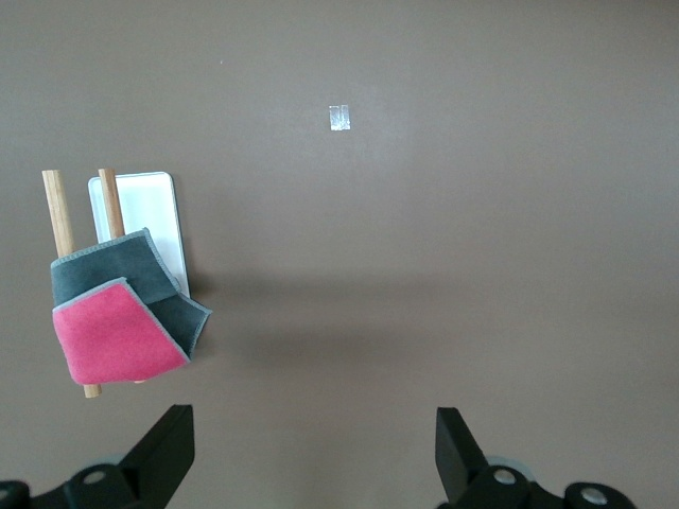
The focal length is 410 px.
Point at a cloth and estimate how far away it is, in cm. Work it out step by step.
Location: (125, 323)
Edges: (105, 241), (152, 375)
Span in pixels = sqrt((152 - 105)^2 + (375 - 241)^2) = 142 px
True span ≈ 15.7 cm
Distance from the camera = focal length * true span / span in pixels = 410 * 15.7 / 142 = 45.3 cm
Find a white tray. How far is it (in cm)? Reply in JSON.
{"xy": [146, 193], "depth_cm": 52.5}
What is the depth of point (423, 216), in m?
0.539
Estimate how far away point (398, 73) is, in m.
0.509
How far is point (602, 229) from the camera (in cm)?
54.5
